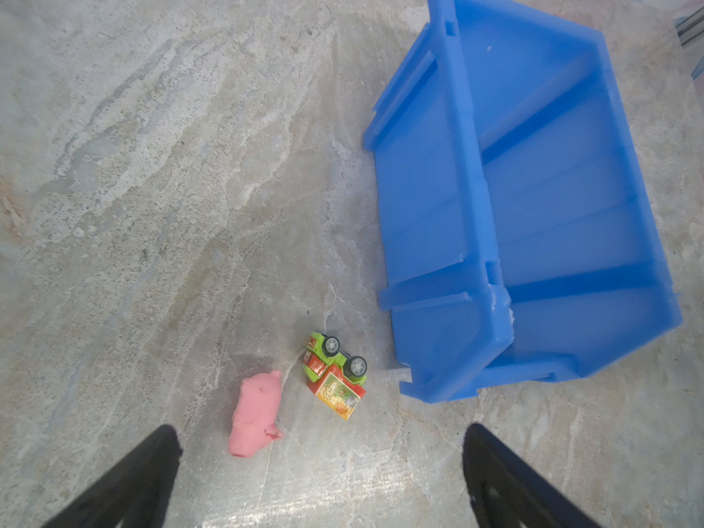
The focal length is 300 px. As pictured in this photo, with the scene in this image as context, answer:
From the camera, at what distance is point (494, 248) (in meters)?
0.155

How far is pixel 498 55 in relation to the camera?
0.234m

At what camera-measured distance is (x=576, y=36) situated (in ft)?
0.762

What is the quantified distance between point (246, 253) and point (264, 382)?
0.288 ft

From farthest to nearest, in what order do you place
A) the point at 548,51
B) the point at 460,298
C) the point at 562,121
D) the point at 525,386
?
the point at 525,386 → the point at 562,121 → the point at 548,51 → the point at 460,298

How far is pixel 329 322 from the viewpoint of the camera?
0.228 metres

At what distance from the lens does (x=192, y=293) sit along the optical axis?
193 mm

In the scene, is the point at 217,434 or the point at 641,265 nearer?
the point at 217,434

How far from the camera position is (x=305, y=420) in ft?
0.679

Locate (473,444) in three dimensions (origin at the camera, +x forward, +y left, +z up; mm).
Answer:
(92, -36, -50)

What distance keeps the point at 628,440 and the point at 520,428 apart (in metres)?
0.143

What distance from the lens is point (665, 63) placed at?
0.519 m

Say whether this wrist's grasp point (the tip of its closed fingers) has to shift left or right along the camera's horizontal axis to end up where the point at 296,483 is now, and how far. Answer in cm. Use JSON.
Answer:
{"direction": "left", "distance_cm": 2.8}

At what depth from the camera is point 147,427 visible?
0.169 metres

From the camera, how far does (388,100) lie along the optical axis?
0.737 feet

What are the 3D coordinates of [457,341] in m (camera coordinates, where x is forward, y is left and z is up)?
(0.168, -0.056, -0.040)

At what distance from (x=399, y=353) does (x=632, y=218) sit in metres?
0.178

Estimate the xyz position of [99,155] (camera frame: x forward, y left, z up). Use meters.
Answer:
(0.187, 0.174, 0.070)

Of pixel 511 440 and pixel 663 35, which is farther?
pixel 663 35

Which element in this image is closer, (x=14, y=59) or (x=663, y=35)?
(x=14, y=59)

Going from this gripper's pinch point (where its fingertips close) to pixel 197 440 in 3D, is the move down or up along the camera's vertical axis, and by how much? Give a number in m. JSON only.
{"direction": "down", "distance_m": 0.053}

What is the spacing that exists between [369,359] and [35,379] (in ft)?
0.703

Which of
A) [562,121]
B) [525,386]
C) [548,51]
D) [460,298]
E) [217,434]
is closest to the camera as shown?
[460,298]

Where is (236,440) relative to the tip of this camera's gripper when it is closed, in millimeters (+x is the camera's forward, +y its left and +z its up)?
(72, 57, -44)

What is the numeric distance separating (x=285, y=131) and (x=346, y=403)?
20.4 cm

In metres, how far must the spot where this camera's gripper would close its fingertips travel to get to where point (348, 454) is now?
0.145

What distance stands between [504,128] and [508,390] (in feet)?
0.755
